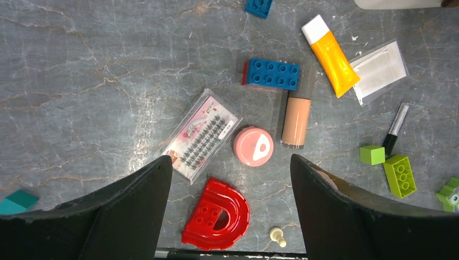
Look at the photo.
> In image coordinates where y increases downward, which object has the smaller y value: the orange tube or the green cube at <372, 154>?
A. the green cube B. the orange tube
B
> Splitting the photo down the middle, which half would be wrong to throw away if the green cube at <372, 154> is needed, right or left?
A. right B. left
A
